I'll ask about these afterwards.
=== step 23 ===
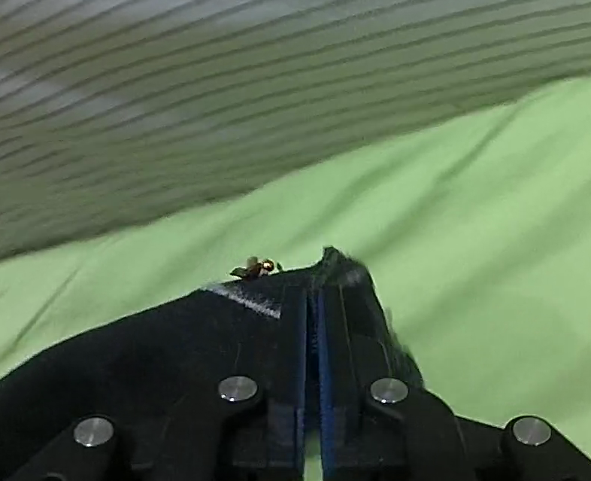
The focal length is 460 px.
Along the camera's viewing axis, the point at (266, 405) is eight centimetres out.
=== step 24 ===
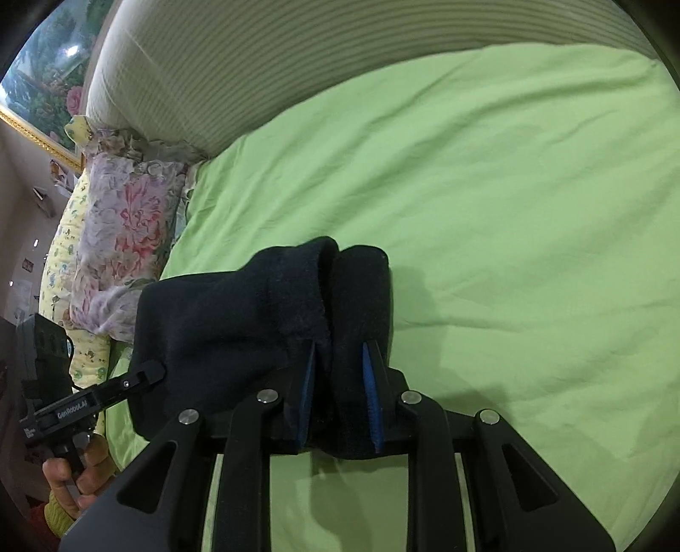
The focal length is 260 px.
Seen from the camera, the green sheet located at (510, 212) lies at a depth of thirteen centimetres.
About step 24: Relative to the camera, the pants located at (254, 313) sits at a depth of thirteen centimetres.
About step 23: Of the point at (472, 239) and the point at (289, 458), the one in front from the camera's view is the point at (289, 458).
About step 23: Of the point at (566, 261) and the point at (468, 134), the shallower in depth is the point at (566, 261).
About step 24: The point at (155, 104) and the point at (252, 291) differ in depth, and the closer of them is the point at (252, 291).
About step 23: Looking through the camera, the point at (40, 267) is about thirty-four centimetres away.
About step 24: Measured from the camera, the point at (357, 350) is twelve centimetres away.
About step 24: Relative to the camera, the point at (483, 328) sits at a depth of thirteen centimetres.
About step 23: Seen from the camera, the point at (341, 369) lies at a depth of nine centimetres.
